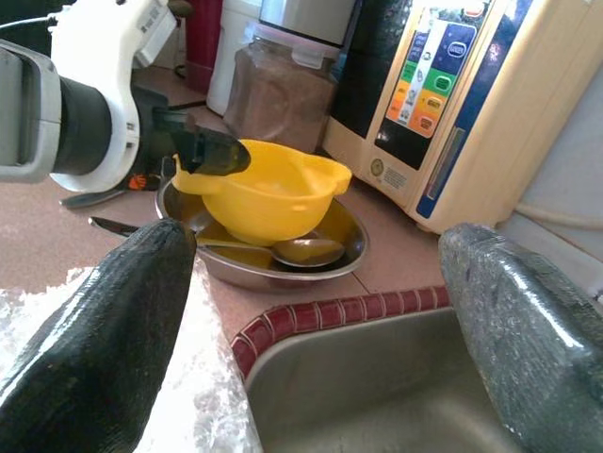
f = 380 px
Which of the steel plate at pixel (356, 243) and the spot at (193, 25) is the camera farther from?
the spot at (193, 25)
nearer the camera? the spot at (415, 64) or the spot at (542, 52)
The spot at (542, 52), I think.
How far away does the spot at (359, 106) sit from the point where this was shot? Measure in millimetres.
I'd estimate 448 mm.
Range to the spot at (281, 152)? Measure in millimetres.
Estimated at 324 mm.
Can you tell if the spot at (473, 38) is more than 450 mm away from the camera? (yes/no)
no
